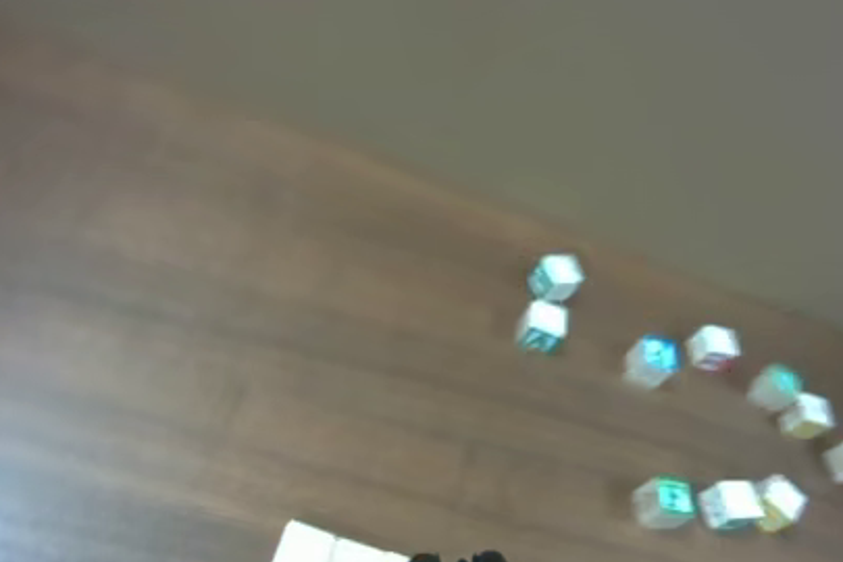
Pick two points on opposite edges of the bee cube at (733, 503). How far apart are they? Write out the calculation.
Actual size ≈ 4.7 cm
Endpoints: (702, 514), (759, 495)
Apparent size = √((759 − 702)² + (514 − 495)²) = 60 px
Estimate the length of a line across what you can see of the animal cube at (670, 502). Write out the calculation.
Actual size ≈ 4.3 cm
Endpoints: (633, 502), (692, 502)
Apparent size = 692 − 633 = 59 px
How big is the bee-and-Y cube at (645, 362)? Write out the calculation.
Actual size ≈ 4.6 cm
Endpoints: (625, 362), (679, 362)
Apparent size = 679 − 625 = 54 px
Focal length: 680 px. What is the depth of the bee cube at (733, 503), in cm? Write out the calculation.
Distance from the camera = focal length × actual size ÷ apparent size = 680 × 4.7 ÷ 60 = 53.3 cm
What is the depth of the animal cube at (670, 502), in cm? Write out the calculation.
Distance from the camera = focal length × actual size ÷ apparent size = 680 × 4.3 ÷ 59 = 49.6 cm
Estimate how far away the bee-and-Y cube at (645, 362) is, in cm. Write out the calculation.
Distance from the camera = focal length × actual size ÷ apparent size = 680 × 4.6 ÷ 54 = 57.9 cm
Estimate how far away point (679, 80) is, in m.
0.56
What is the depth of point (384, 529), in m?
0.45
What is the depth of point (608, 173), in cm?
63.3
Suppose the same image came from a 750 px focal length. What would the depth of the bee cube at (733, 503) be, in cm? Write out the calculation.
Distance from the camera = focal length × actual size ÷ apparent size = 750 × 4.7 ÷ 60 = 58.8 cm
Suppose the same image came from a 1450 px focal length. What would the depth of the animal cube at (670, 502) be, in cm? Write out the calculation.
Distance from the camera = focal length × actual size ÷ apparent size = 1450 × 4.3 ÷ 59 = 105.7 cm
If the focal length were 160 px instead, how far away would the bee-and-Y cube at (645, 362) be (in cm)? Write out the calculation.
Distance from the camera = focal length × actual size ÷ apparent size = 160 × 4.6 ÷ 54 = 13.6 cm
